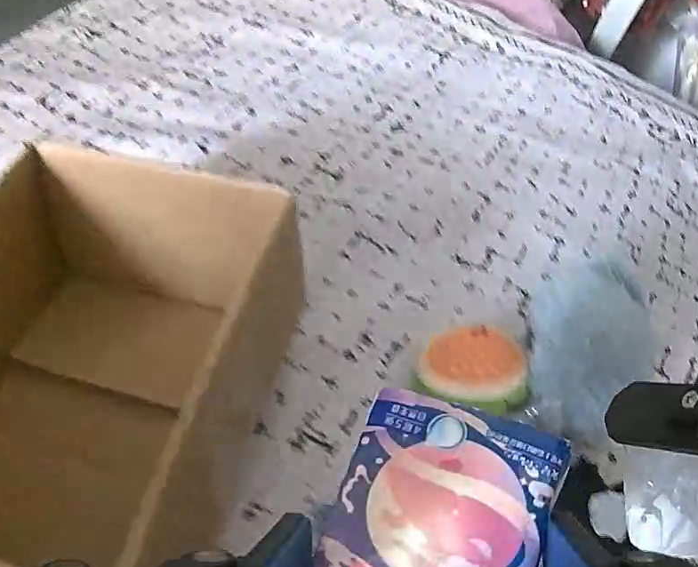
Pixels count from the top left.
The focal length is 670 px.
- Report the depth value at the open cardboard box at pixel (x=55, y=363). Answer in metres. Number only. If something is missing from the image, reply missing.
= 0.33
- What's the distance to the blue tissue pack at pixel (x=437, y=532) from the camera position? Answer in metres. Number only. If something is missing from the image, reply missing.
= 0.12
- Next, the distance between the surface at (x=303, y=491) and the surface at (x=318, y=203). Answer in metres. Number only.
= 0.21
